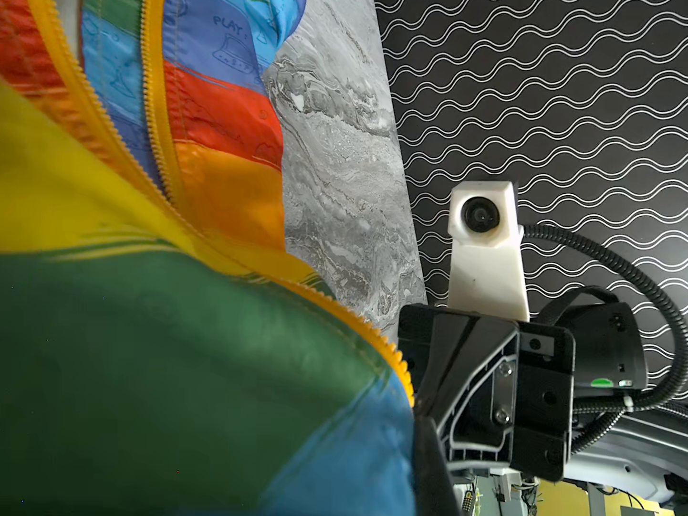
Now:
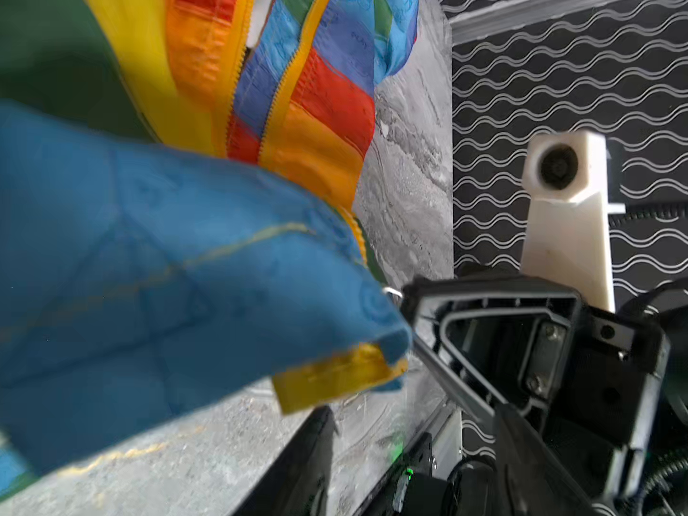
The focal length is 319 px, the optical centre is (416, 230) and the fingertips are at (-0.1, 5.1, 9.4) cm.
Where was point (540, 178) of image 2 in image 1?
[465, 225]
